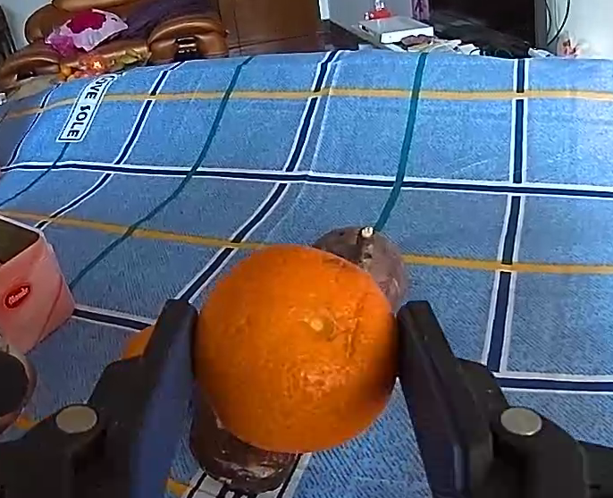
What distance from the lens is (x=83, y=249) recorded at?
0.338 m

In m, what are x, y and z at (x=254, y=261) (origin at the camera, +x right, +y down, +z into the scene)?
(-0.011, 0.003, 0.120)

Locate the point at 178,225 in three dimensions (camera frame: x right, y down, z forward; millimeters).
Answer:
(-84, -14, 354)

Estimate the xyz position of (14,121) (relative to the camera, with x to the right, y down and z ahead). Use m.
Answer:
(-0.321, -0.132, 0.531)

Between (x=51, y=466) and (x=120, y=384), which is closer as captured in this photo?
(x=51, y=466)

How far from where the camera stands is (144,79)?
0.482 m

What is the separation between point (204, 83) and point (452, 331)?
31.7 cm

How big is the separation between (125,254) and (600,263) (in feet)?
0.896

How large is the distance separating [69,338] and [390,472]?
0.577ft

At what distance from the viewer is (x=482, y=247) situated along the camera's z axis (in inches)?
11.37

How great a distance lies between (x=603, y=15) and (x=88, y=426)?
1.660m

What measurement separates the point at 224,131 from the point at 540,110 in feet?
0.784

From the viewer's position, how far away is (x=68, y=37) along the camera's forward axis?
3.120 metres

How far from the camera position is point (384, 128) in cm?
38.1

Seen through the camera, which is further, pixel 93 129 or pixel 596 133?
pixel 93 129

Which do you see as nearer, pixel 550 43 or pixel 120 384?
pixel 120 384

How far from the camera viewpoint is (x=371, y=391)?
4.32 inches

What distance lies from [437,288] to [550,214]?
3.76 inches

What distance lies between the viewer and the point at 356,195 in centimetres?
35.3

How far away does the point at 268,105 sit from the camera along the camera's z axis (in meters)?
0.423

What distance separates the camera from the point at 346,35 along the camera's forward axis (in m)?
3.949

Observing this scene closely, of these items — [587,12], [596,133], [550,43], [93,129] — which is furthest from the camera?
[550,43]

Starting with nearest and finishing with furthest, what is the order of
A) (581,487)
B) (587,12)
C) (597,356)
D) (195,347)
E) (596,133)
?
1. (581,487)
2. (195,347)
3. (597,356)
4. (596,133)
5. (587,12)
